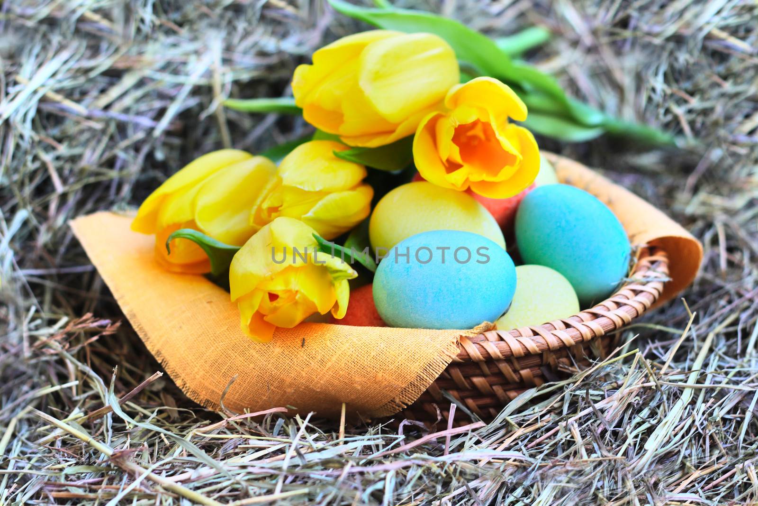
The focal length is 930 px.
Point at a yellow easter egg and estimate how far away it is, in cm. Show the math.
Pixel: (428, 215)
Opposite edges: (371, 216), (491, 215)
Span in pixels = sqrt((491 - 371)^2 + (216 - 215)^2) = 120 px
Actual span ≈ 5.3 cm
Distance = focal length * actual span / span in pixels = 930 * 5.3 / 120 = 41.1 cm
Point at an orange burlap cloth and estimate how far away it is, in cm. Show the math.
Pixel: (308, 348)
Opposite edges: (144, 339), (690, 280)
Span in pixels = sqrt((690 - 144)^2 + (339 - 280)^2) = 549 px
Actual span ≈ 22.9 cm
Distance = focal length * actual span / span in pixels = 930 * 22.9 / 549 = 38.8 cm
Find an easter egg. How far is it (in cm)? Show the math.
Pixel: (443, 281)
Opposite edges: (374, 289), (515, 274)
Span in pixels = sqrt((515 - 374)^2 + (289 - 274)^2) = 142 px
Actual span ≈ 5.7 cm
Distance = focal length * actual span / span in pixels = 930 * 5.7 / 142 = 37.3 cm
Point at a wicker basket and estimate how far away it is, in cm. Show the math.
Pixel: (539, 349)
Opposite edges: (407, 417), (666, 278)
Span in pixels = sqrt((666 - 407)^2 + (417 - 278)^2) = 294 px
Actual span ≈ 11.9 cm
Distance = focal length * actual span / span in pixels = 930 * 11.9 / 294 = 37.6 cm
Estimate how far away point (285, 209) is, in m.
0.399
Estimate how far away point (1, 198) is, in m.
0.491
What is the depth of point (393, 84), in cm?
40.3
